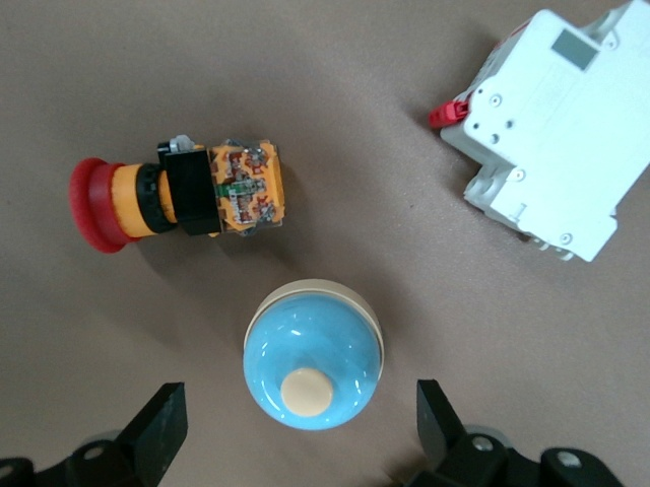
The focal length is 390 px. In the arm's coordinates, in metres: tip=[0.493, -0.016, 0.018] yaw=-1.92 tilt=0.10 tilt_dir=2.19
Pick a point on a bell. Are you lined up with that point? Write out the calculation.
Bell: at (313, 355)
Where the gripper would land: (301, 388)
Offset right in the image ≈ 0.007 m
Offset up in the image ≈ 0.019 m
Image right, in the arm's axes = (cos(yaw), sin(yaw)) = (cos(-1.92), sin(-1.92)) = (-0.342, -0.940)
Image up, in the arm's axes = (-sin(yaw), cos(yaw)) = (0.940, -0.342)
Move = offset right * image right + offset up * image up = 0.007 * (-0.342, -0.940) + 0.019 * (0.940, -0.342) = (0.015, -0.013) m
Goal = tip + move = (0.493, -0.016) + (0.015, -0.013) = (0.508, -0.029) m
Length of the move = sqrt(0.015^2 + (-0.013)^2) = 0.01985 m
Lined up (within 0.02 m)? 0.01985 < 0.02, so yes
